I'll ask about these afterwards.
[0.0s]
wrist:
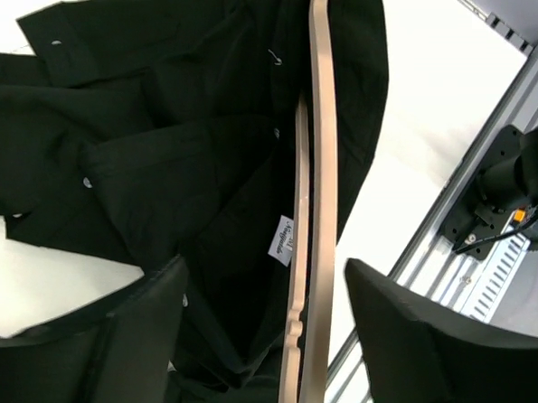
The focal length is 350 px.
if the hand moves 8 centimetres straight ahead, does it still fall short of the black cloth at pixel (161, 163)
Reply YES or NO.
YES
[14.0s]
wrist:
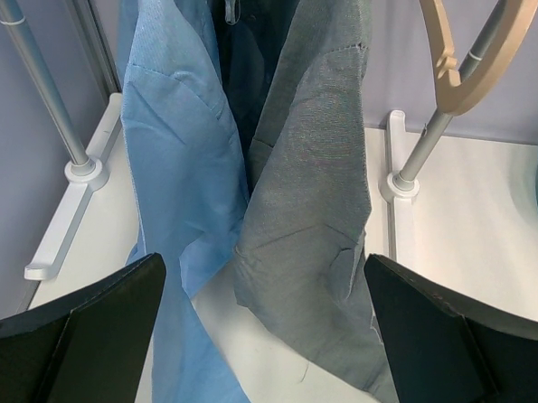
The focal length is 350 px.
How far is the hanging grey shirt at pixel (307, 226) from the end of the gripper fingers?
The gap from the gripper tips to the hanging grey shirt at pixel (307, 226) is around 11.0 centimetres.
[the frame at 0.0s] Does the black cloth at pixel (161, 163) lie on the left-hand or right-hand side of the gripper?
With the gripper as reference, the black cloth at pixel (161, 163) sits to the left.
